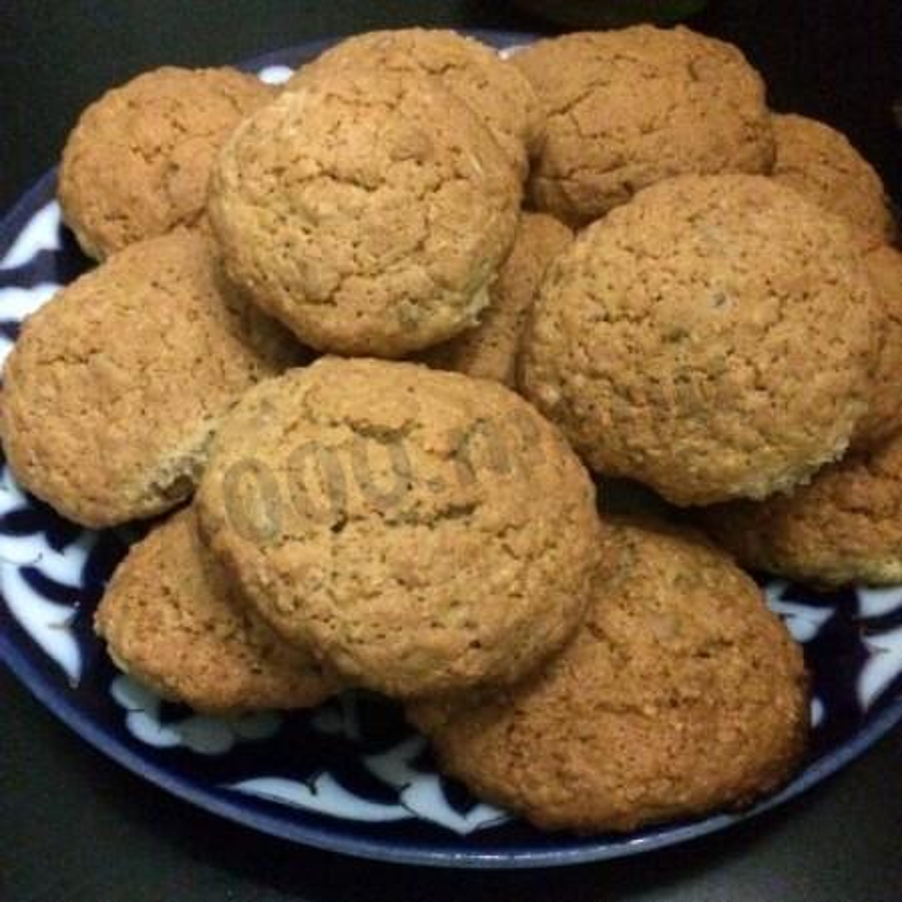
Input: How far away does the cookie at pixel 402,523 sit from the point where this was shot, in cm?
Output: approx. 39.3 centimeters
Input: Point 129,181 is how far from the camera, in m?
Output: approx. 0.484 meters
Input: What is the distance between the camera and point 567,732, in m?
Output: approx. 0.417 meters
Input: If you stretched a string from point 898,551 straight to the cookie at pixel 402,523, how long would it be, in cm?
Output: approx. 12.5 centimeters
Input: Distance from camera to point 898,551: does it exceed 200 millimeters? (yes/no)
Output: yes
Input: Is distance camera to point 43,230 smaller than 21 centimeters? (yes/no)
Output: no
